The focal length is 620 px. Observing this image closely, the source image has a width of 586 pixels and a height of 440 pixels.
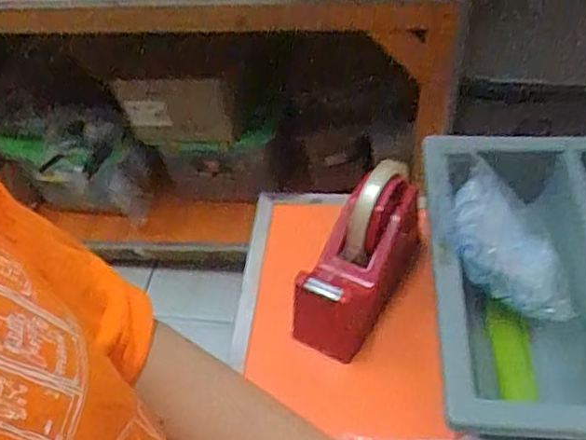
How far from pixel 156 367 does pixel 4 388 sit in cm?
15.6

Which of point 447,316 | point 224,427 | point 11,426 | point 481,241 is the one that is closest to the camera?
point 11,426

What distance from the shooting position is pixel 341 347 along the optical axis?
21.31 inches

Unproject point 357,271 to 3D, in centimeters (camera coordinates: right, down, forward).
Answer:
(5.6, 4.5, 54.2)

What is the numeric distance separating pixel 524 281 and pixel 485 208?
0.226 ft

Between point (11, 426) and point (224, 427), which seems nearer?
point (11, 426)

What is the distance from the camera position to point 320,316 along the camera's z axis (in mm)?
521

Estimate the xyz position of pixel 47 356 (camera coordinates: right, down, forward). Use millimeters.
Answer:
(-84, 47, 211)

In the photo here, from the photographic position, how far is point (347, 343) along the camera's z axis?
53.6 cm

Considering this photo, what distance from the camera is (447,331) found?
1.812ft

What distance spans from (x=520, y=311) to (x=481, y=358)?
0.062 metres

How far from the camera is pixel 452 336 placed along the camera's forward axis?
551 millimetres

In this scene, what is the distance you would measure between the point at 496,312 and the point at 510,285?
0.103ft

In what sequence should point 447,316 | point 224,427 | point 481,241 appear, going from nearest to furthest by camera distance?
point 224,427
point 481,241
point 447,316

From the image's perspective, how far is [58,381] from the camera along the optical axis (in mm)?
210

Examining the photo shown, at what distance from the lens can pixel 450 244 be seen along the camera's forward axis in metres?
0.493

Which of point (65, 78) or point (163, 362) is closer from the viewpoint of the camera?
point (163, 362)

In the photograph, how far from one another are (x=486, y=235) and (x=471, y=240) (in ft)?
0.039

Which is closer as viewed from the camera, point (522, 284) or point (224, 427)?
point (224, 427)

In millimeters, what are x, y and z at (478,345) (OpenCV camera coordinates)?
(161, 109, 543)

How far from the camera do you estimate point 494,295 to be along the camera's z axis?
1.675 ft

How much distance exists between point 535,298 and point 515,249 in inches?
1.80

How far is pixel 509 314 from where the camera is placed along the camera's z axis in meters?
0.516
